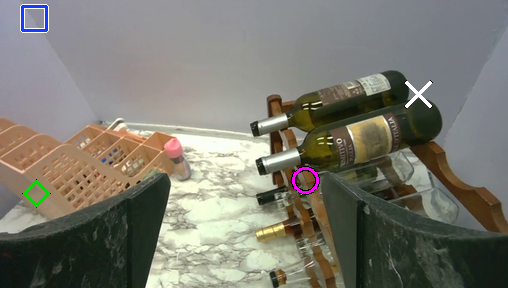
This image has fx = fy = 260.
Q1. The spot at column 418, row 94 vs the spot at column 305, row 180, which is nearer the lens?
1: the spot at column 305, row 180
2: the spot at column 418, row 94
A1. 1

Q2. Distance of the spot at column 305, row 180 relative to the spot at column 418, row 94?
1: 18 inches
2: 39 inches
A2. 1

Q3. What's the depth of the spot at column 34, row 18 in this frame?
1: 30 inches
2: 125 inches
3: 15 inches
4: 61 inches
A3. 1

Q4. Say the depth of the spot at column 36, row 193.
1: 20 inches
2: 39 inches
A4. 1

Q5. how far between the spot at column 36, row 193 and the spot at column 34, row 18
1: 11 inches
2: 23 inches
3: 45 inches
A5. 2

